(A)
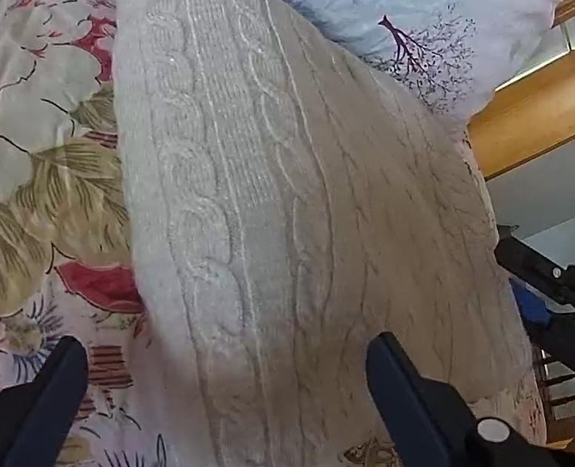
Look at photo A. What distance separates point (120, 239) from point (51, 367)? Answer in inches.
2.6

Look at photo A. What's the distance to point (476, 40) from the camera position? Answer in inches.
12.1

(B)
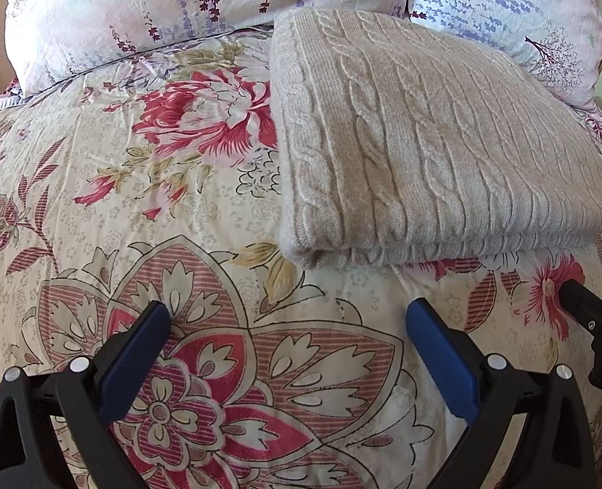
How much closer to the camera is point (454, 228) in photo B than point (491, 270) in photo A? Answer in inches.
7.2

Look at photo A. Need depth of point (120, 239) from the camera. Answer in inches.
5.8

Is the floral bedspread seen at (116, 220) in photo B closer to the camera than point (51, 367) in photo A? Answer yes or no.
No

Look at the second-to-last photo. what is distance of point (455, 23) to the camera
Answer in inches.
11.2

